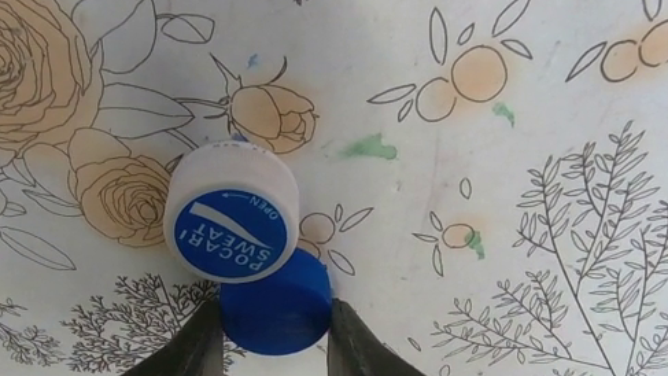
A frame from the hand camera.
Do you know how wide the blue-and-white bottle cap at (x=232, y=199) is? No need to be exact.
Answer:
The real-world width of the blue-and-white bottle cap at (x=232, y=199) is close to 3 centimeters.
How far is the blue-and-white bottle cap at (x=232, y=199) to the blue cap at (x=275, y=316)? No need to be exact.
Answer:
The segment joining the blue-and-white bottle cap at (x=232, y=199) and the blue cap at (x=275, y=316) has a length of 4 centimeters.
